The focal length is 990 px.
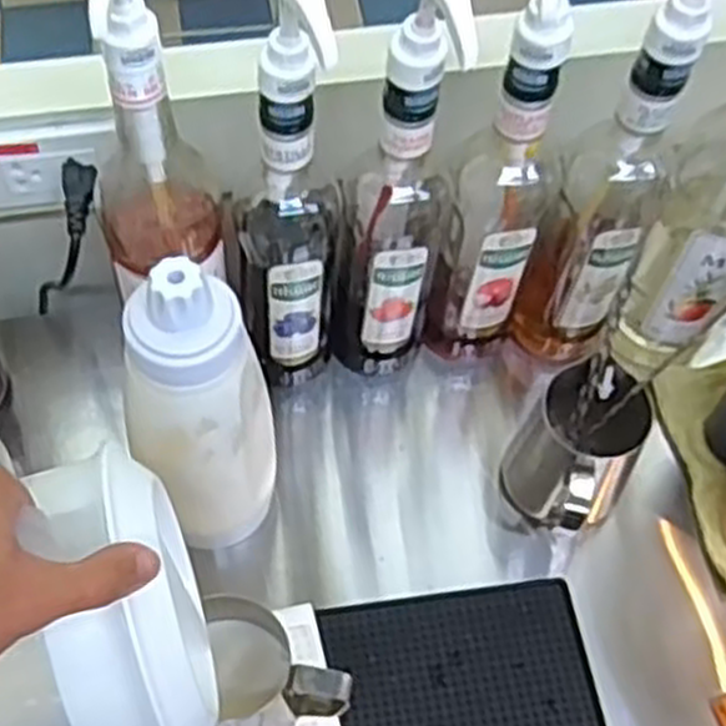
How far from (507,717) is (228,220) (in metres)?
0.398

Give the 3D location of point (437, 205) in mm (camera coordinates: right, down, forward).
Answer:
(48, -105, 719)

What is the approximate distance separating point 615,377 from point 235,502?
11.16 inches

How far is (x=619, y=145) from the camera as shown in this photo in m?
0.700

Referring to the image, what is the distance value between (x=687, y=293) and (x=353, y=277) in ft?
0.815

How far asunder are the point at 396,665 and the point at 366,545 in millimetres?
417

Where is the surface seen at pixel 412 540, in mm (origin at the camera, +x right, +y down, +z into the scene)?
(52, 206, 1122)

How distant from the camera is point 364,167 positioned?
28.40 inches

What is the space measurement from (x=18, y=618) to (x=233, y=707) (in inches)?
12.18

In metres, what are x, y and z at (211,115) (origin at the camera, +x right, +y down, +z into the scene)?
(-0.113, -0.176, 0.739)

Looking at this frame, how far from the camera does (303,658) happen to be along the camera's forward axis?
0.671m

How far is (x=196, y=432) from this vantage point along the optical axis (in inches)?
23.41

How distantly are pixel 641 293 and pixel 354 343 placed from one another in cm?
22.5

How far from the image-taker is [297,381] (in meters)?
0.853

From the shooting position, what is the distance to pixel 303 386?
0.875 metres

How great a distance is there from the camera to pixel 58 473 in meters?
0.428

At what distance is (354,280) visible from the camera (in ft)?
2.449

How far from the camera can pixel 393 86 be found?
607 mm
